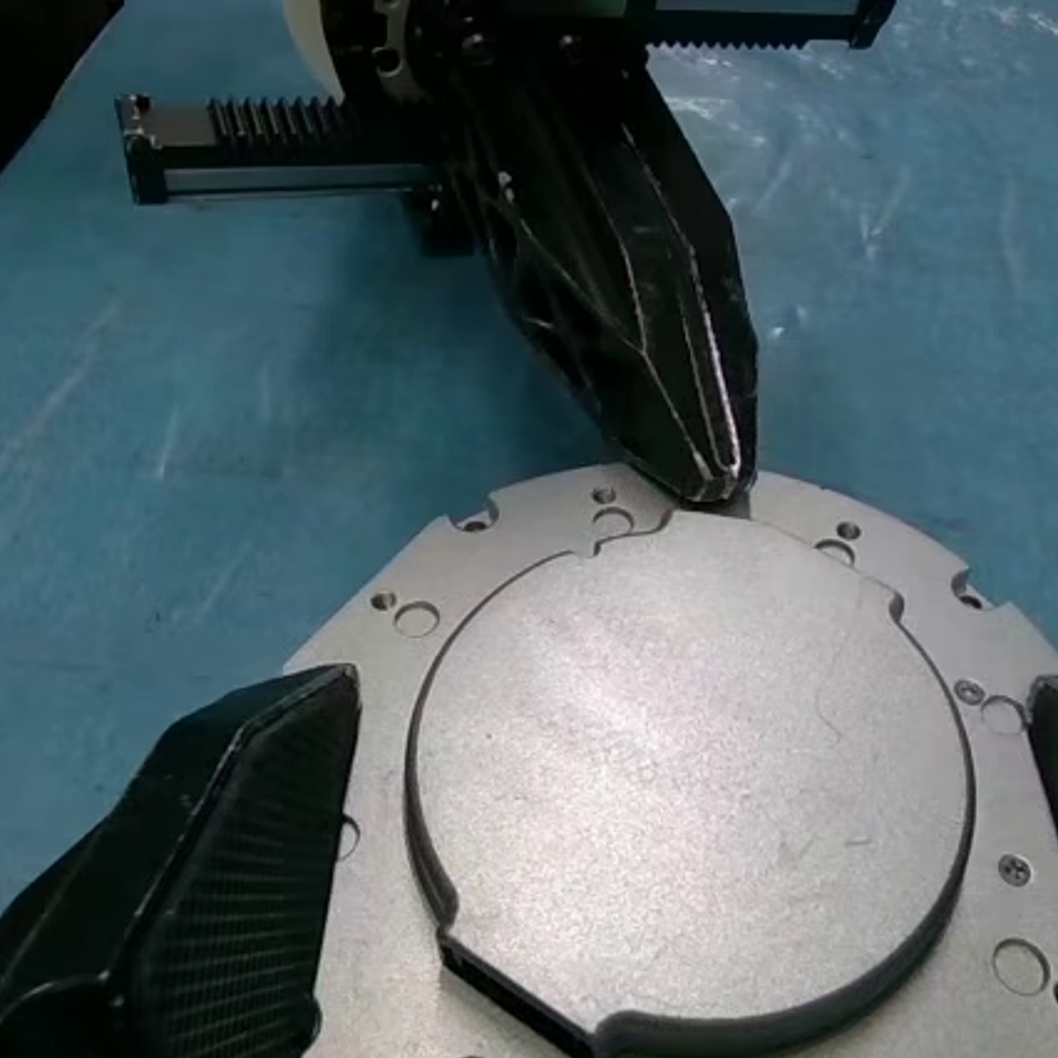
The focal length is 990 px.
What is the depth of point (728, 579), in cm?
10.5
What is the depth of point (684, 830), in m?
0.09
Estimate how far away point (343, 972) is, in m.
0.08
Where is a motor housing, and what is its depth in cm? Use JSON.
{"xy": [701, 823], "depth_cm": 8.7}
